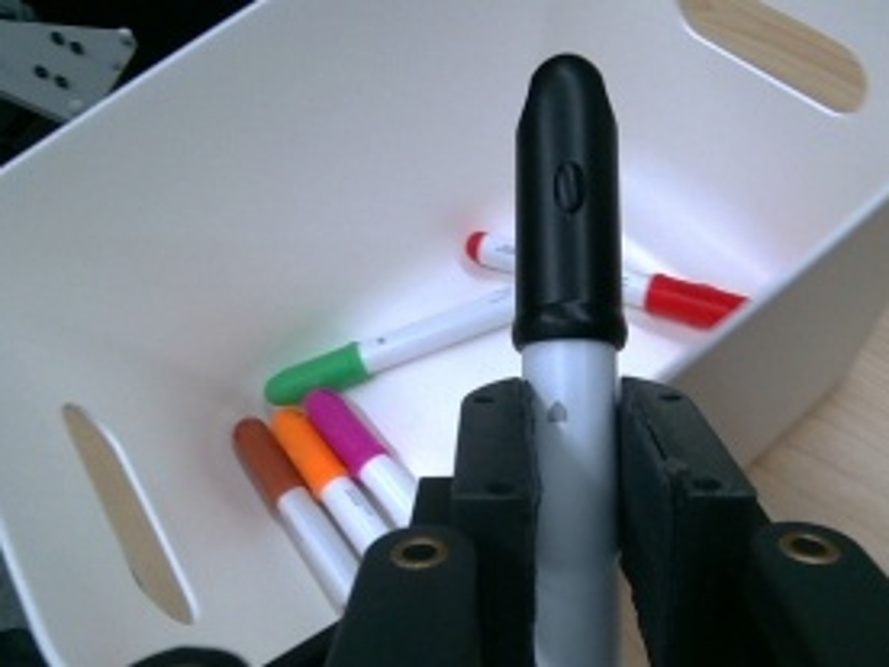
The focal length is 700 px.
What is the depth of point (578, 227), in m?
0.104
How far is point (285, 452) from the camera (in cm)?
28.5
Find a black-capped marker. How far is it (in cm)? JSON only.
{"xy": [568, 291], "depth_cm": 10.1}
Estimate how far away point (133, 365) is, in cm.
25.2
